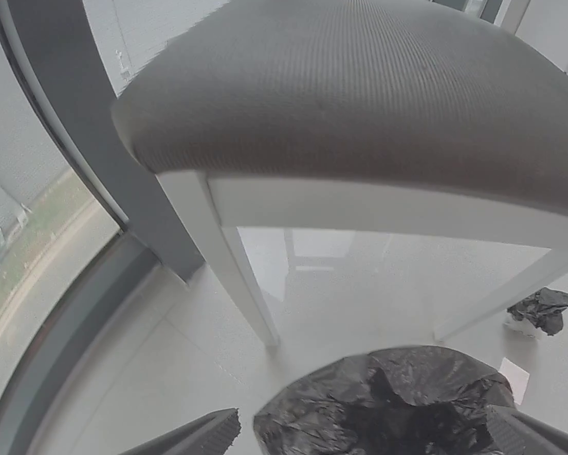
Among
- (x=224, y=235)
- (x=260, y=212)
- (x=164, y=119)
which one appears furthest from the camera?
(x=224, y=235)

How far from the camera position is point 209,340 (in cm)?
47.0

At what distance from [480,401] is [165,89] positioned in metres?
0.338

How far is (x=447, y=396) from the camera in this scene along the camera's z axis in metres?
0.189

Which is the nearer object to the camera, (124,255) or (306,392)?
(306,392)

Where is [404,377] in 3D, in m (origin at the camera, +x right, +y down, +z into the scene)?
(0.109, 0.139, 0.205)

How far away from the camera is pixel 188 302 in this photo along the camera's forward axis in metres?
0.516

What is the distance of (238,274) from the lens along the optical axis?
0.227 meters

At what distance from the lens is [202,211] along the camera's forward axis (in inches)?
5.97

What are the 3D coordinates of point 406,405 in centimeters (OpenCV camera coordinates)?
(11.3, 17.1, 20.1)

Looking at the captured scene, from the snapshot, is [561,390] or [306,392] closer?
[306,392]

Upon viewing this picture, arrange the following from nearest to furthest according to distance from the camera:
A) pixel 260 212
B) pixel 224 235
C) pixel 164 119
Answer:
pixel 164 119
pixel 260 212
pixel 224 235

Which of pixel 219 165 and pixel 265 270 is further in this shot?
pixel 265 270

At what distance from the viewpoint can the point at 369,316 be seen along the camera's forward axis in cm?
47.4

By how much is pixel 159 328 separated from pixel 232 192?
465 mm

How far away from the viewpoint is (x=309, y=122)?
0.314ft

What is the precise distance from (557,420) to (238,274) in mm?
720

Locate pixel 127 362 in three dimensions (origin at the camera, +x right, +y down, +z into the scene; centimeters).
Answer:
(-31.6, 23.7, 45.4)

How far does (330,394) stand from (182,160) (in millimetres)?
210

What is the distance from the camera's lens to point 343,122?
95 millimetres

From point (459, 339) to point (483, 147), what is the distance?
497mm

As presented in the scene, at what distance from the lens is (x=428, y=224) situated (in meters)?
0.135

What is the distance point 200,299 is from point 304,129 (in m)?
0.487
